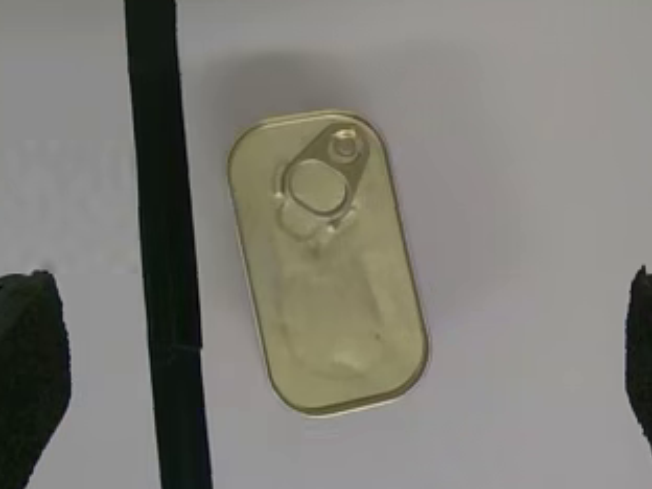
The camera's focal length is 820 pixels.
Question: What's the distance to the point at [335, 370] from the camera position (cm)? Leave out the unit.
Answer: 27.5

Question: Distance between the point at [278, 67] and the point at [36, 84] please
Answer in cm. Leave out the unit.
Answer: 9.0

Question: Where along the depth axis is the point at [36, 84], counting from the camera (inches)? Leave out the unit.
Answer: 12.5

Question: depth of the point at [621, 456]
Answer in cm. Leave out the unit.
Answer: 33.2

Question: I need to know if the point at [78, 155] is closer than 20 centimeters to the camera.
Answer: no

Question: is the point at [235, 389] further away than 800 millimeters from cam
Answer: no

